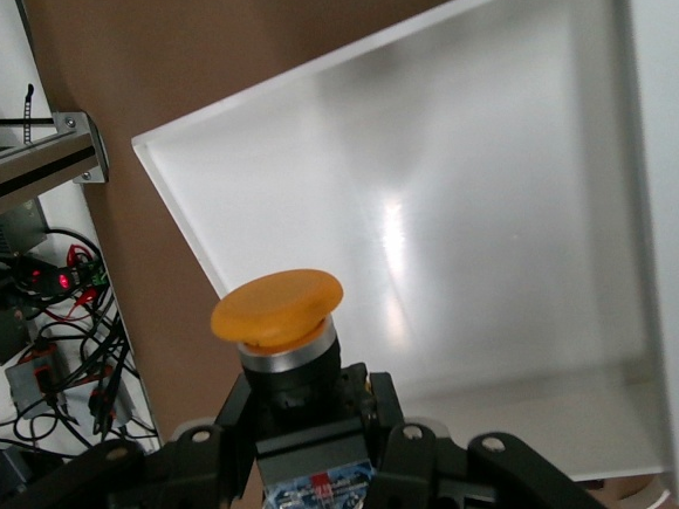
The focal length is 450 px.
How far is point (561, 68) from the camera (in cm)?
21.1
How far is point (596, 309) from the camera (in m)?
0.27
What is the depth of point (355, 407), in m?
0.13
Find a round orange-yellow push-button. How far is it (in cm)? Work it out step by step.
Pixel: (280, 307)
Edges: (214, 331), (341, 289)
Span in pixels = sqrt((341 - 214)^2 + (331 - 289)^2) = 134 px
Physical span: about 3.9 cm
Depth = focal length * physical span / span in pixels = 450 * 3.9 / 134 = 13.1 cm
